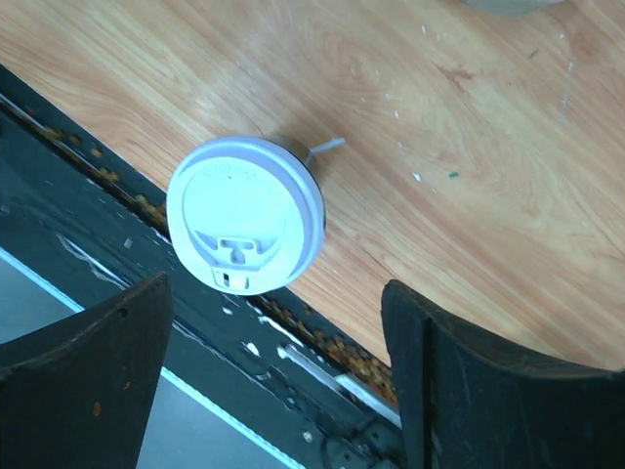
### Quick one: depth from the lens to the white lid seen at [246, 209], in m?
0.220 m.

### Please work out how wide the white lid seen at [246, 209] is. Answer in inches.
3.4 in.

